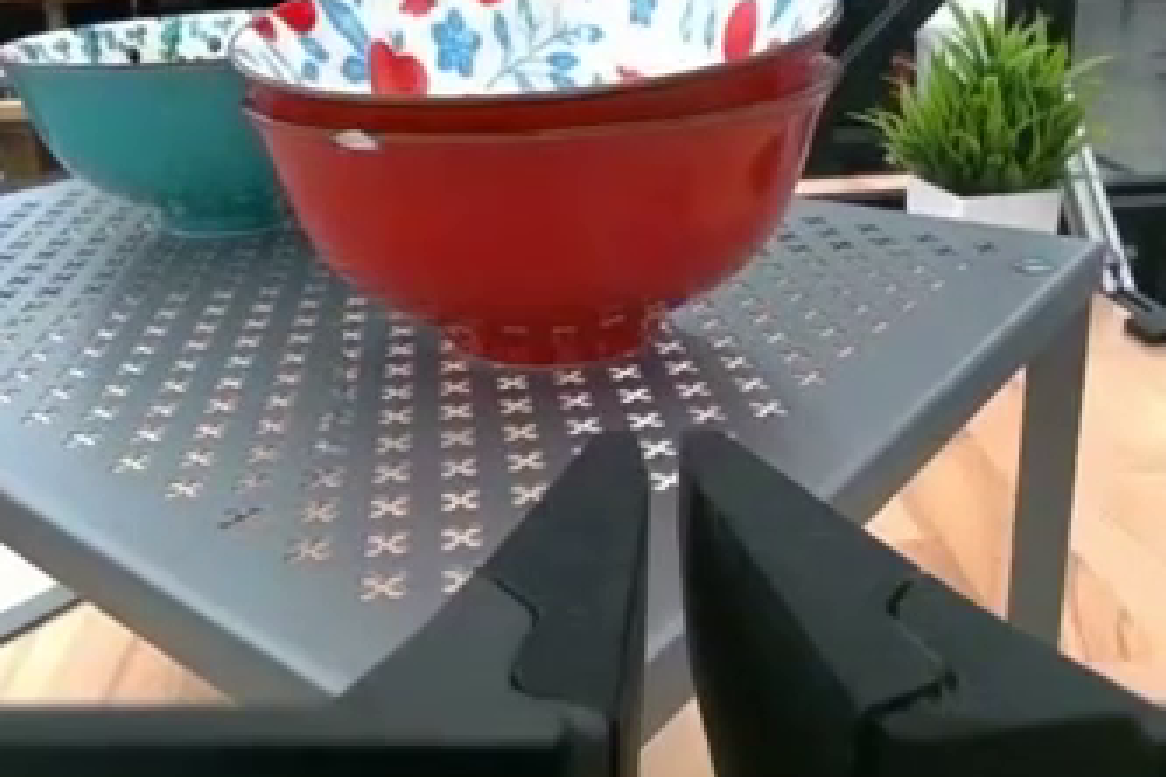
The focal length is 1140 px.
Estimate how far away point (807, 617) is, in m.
0.07
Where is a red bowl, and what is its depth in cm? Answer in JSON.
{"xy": [540, 236], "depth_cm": 18.7}
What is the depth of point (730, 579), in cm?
8.4
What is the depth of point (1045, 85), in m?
0.63
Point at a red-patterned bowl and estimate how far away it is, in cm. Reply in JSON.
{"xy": [565, 40], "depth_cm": 27.4}
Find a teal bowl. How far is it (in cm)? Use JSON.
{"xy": [127, 85], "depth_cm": 28.3}
